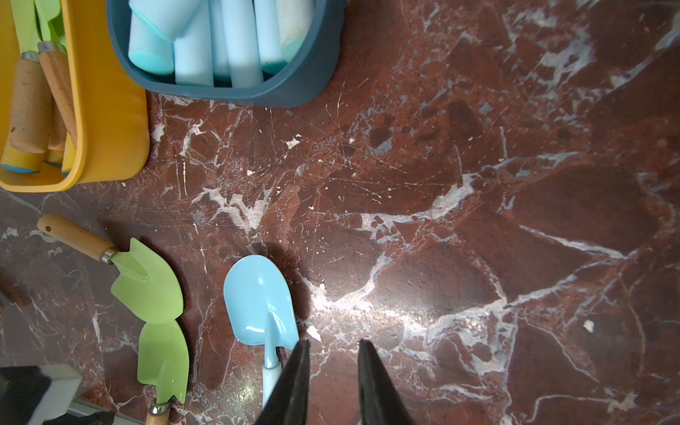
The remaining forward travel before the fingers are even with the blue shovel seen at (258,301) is 4.2in.
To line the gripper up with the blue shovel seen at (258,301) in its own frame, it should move 2.9in left and 3.4in down.
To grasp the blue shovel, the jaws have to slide left.
